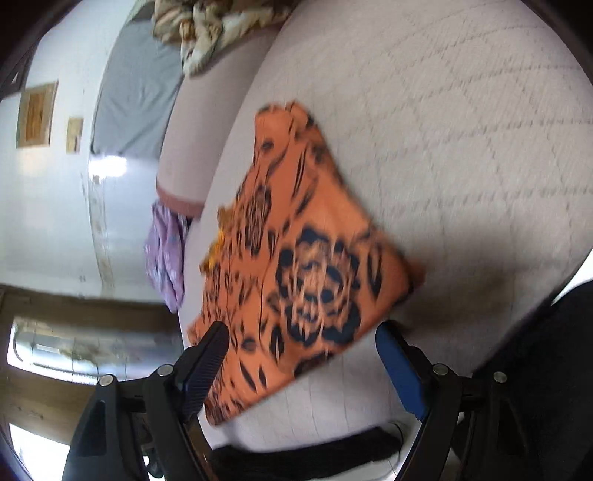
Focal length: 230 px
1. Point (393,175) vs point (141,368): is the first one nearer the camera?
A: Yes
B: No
A: Yes
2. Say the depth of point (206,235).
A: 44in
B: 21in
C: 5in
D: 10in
B: 21in
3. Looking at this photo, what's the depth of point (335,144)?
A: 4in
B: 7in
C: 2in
B: 7in
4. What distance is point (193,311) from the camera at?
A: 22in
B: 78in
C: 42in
A: 22in
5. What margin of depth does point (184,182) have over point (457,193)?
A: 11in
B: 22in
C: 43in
B: 22in
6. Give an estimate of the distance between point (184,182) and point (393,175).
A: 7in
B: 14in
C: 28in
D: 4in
C: 28in
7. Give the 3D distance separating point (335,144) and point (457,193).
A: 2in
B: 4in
B: 4in
